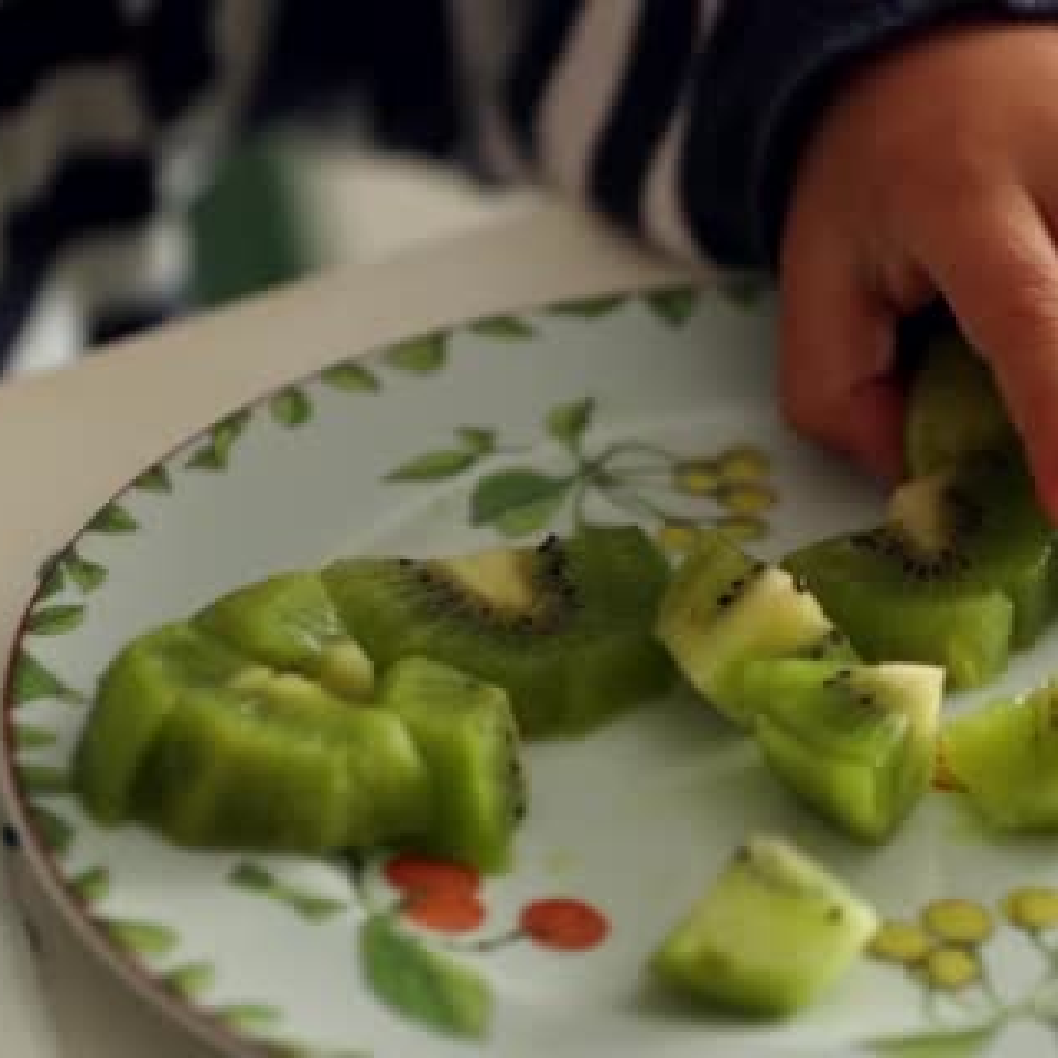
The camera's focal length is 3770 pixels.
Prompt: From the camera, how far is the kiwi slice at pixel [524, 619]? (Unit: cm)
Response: Depth: 47.3 centimetres.

